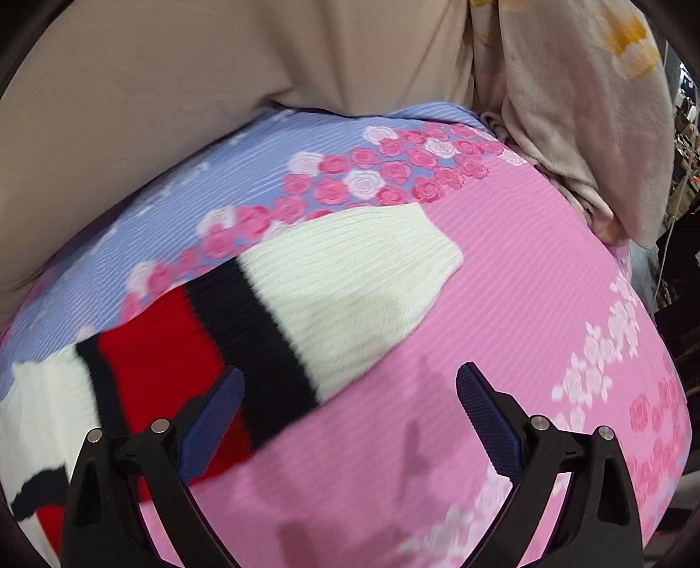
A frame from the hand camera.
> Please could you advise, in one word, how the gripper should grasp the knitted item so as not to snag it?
Gently
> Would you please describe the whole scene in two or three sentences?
A knitted piece with white, black and red bands, which looks like a sleeve, lies across a pink and blue sheet printed with roses. Plain beige fabric fills the top left, and a soft, pale cloth with a yellowish pattern hangs at the top right. Two dark gripper fingers reach in from the bottom of the view.
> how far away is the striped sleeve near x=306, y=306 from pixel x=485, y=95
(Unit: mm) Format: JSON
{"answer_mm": 414}
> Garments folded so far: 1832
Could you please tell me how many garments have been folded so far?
So far, 1832 garments have been folded.
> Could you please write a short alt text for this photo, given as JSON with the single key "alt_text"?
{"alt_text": "A striped knitted garment lying on a floral sheet, seen between two gripper fingers"}
